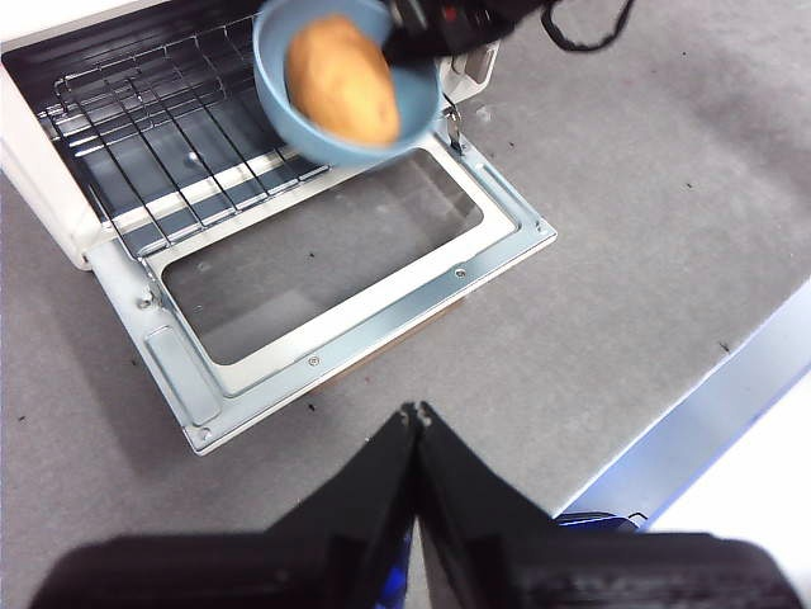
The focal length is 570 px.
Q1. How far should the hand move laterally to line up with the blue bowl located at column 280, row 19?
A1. Left by 82 millimetres

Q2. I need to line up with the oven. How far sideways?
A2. Left by 121 millimetres

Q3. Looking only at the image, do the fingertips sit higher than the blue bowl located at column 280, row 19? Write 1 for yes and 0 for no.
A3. 0

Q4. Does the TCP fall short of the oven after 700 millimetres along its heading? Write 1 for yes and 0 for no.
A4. 0

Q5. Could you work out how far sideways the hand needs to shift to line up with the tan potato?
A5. Left by 48 millimetres

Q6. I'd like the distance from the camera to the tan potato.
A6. 360 millimetres

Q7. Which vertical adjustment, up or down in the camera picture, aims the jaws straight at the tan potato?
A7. Up

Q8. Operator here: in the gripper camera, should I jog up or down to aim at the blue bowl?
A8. Up

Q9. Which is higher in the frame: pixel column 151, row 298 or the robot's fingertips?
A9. Pixel column 151, row 298

